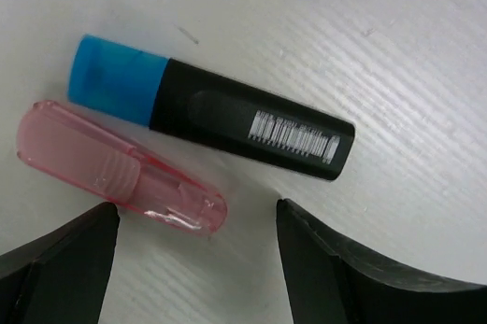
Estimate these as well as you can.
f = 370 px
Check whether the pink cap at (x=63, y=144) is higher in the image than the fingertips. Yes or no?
Yes.
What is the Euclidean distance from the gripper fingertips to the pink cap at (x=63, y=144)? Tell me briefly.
Estimated at 2.2 inches.
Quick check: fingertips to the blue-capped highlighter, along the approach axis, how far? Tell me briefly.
About 0.7 inches, forward only.
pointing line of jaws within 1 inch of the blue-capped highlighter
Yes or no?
No.
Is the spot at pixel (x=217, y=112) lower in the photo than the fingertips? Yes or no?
No.
